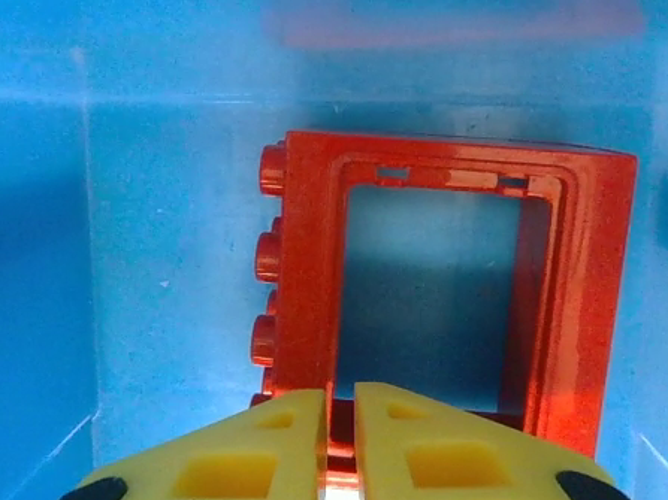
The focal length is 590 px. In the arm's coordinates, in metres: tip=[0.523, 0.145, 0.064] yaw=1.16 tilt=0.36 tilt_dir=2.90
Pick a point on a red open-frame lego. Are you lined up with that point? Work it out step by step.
Red open-frame lego: at (450, 281)
Spot straight below the gripper: (340, 412)
Offset right in the picture: about 0.021 m
Offset up in the picture: about 0.014 m
Picture right, in the arm's axes = (cos(yaw), sin(yaw)) = (cos(1.16), sin(1.16)) = (0.399, 0.917)
Picture up, in the arm's axes = (-sin(yaw), cos(yaw)) = (-0.917, 0.399)
Move = offset right * picture right + offset up * picture up = 0.021 * (0.399, 0.917) + 0.014 * (-0.917, 0.399) = (-0.004, 0.025) m
Target = tip + move = (0.523, 0.145) + (-0.004, 0.025) = (0.519, 0.170) m
Distance to move = sqrt((-0.004)^2 + 0.025^2) = 0.025 m
Lined up (within 0.02 m)? 0.025 >= 0.02, so no
